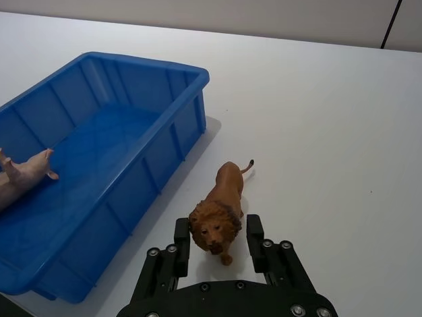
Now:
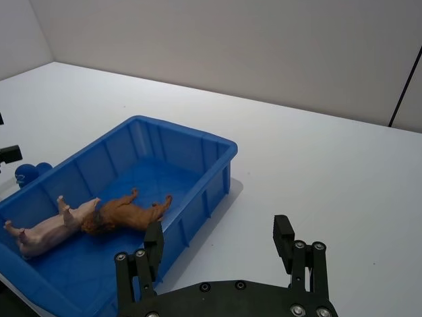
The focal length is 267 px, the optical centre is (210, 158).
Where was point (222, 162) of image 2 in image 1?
[191, 91]
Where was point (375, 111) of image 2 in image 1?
[366, 32]
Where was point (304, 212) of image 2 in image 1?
[291, 145]
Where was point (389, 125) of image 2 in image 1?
[382, 46]
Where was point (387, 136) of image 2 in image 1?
[381, 59]
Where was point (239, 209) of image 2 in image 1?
[217, 149]
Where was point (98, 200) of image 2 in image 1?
[49, 151]
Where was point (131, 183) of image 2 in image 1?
[92, 132]
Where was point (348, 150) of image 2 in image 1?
[337, 77]
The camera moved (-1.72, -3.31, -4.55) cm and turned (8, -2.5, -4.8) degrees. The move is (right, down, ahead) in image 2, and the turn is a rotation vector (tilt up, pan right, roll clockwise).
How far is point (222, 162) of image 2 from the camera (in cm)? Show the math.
In image 1: (191, 91)
Lens distortion: small
Corrected for the turn = (191, 91) rotated by (-8, 2.5, 4.8) degrees = (207, 129)
Disparity in y = 129 − 162 = -33 px
Pixels from centre = 129 − 158 = -29 px
Depth = (focal length × move down − pixels from centre × move ahead) / disparity = (267 × (-3.31) − (-29) × (-4.55)) / (-33) = (-883.77 − 131.95) / (-33) = -1015.72 / (-33) = 30.8 cm
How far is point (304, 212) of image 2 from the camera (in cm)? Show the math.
In image 1: (291, 145)
Lens distortion: small
Corrected for the turn = (291, 145) rotated by (-8, 2.5, 4.8) degrees = (304, 190)
Disparity in y = 190 − 212 = -22 px
Pixels from centre = 190 − 158 = 32 px
Depth = (focal length × move down − pixels from centre × move ahead) / disparity = (267 × (-3.31) − 32 × (-4.55)) / (-22) = (-883.77 − (-145.6)) / (-22) = -738.17 / (-22) = 33.6 cm
